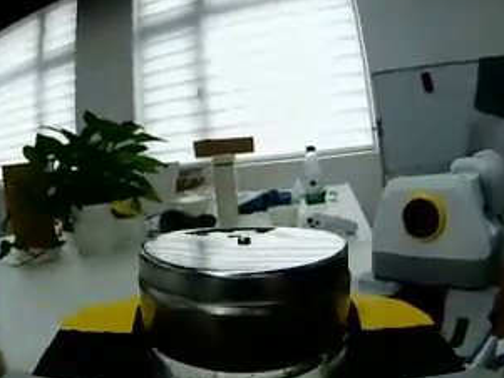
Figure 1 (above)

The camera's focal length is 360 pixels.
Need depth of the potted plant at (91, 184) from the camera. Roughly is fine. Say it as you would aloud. Eighty-two centimetres.
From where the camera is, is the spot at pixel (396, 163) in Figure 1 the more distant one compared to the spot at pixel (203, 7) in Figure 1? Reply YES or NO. NO.
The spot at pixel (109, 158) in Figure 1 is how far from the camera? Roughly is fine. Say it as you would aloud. Eighty-one centimetres.
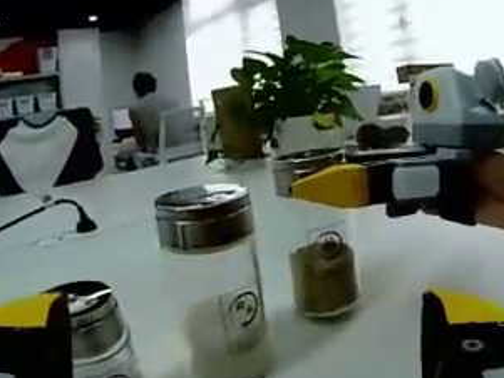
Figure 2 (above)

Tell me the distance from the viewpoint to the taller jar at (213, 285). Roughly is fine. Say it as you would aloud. Eighteen centimetres.
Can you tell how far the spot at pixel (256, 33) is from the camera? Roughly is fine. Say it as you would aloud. Three hundred twenty-five centimetres.
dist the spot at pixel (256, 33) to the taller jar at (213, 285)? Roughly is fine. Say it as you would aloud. Three hundred forty-six centimetres.
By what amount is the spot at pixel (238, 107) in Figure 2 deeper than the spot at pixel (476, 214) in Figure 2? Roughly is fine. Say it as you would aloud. Eighty-one centimetres.
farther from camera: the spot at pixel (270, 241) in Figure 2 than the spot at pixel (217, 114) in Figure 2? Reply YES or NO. NO.
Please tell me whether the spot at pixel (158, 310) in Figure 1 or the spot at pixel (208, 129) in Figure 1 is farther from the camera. The spot at pixel (208, 129) in Figure 1.
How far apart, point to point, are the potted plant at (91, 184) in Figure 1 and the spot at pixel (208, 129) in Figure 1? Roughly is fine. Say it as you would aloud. One hundred seventy-one centimetres.
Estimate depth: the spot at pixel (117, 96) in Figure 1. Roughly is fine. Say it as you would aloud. Two hundred sixty centimetres.
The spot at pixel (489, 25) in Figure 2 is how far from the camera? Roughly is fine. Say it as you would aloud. One hundred seventy centimetres.
